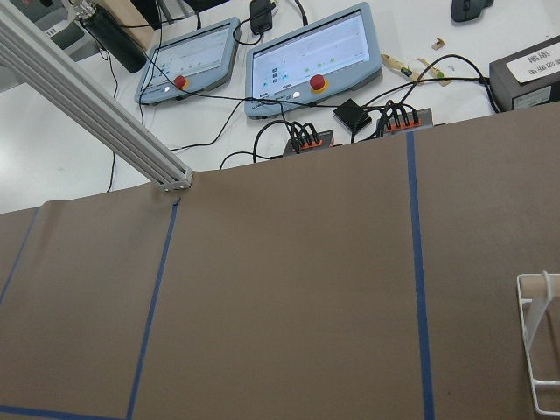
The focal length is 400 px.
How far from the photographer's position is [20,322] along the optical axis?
0.740 m

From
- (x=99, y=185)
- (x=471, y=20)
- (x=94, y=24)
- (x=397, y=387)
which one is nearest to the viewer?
(x=397, y=387)

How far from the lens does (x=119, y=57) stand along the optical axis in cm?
117.2

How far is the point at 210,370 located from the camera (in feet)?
1.751

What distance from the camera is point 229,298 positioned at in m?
0.574

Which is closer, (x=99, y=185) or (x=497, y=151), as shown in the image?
(x=497, y=151)

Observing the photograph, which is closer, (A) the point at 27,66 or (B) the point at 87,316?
(A) the point at 27,66

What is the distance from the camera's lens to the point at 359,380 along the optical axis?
0.451m

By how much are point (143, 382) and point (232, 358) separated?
14.3 cm

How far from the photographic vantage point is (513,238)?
452mm

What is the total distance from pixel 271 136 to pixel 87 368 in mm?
532

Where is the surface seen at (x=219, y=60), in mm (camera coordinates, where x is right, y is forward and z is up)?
(-153, 1002, 366)

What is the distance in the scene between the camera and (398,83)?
0.760 meters

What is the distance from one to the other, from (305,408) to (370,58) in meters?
0.624

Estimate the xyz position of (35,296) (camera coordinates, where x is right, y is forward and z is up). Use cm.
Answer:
(-46.0, 75.7, -16.4)

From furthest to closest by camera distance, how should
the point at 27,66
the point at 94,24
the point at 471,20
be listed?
the point at 94,24 → the point at 471,20 → the point at 27,66

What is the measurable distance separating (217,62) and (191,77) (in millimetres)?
78

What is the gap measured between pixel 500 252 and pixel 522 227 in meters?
0.038

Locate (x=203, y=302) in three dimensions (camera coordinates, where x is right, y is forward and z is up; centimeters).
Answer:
(-11.3, 59.0, -13.7)

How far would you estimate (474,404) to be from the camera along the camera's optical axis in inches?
15.55

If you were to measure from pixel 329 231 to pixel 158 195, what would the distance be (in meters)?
0.347

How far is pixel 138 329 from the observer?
2.023 feet

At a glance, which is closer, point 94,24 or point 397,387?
point 397,387
